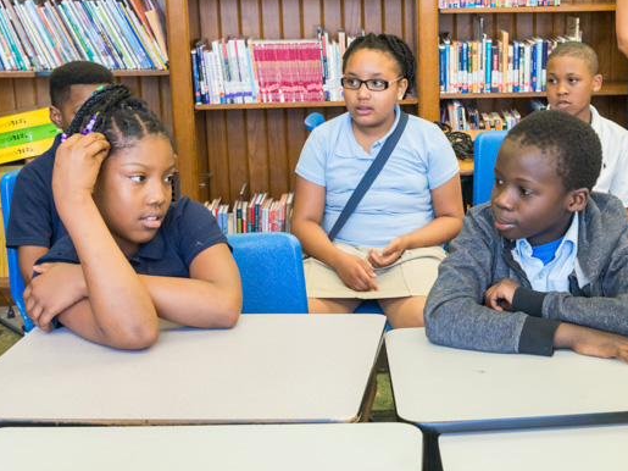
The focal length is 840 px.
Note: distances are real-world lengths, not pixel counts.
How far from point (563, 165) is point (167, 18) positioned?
2524 millimetres

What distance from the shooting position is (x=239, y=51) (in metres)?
3.87

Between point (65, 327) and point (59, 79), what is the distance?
130 cm

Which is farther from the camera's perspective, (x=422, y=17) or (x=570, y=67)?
(x=422, y=17)

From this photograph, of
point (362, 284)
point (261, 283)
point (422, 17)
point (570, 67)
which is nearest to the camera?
point (261, 283)

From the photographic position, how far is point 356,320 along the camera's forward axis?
5.28ft

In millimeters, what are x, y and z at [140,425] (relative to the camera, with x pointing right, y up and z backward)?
(-251, -275, -1221)

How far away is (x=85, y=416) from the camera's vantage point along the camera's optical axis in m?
1.24

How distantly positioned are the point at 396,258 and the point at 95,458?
1461 millimetres

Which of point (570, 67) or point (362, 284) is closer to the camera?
point (362, 284)

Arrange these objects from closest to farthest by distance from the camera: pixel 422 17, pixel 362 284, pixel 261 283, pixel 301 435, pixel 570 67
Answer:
1. pixel 301 435
2. pixel 261 283
3. pixel 362 284
4. pixel 570 67
5. pixel 422 17

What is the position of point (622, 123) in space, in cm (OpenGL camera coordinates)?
(155, 56, -421)

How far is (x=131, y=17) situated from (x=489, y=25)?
5.66 feet

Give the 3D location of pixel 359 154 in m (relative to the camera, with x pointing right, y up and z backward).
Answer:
(0.14, 0.26, -2.65)

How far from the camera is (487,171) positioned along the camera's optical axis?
2.81 metres

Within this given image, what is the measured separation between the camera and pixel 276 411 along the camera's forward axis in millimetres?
1226

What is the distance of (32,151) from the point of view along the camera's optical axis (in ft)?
12.5

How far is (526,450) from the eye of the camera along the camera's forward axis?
1.08 metres

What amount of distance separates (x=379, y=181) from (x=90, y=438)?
162 centimetres

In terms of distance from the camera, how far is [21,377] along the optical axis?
1401mm

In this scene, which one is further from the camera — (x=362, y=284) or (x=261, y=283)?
(x=362, y=284)

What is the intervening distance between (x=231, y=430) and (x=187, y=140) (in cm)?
286

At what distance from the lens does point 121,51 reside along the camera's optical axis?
3830 mm
